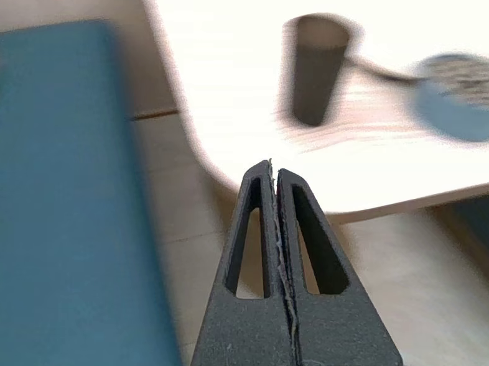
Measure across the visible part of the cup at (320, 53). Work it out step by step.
Actual size ≈ 12.6 cm
Edge pixels: (320, 124), (321, 14)
Size in the image = sqrt((321 - 320)^2 + (124 - 14)^2) = 110 px
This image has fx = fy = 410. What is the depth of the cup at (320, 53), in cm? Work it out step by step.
Depth = focal length * actual size / size in the image = 410 * 12.6 / 110 = 47.0 cm
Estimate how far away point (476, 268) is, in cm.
122.7
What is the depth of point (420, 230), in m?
1.315
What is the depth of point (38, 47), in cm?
116.1
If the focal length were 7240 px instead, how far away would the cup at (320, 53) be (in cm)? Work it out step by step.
Depth = focal length * actual size / size in the image = 7240 * 12.6 / 110 = 829.3 cm
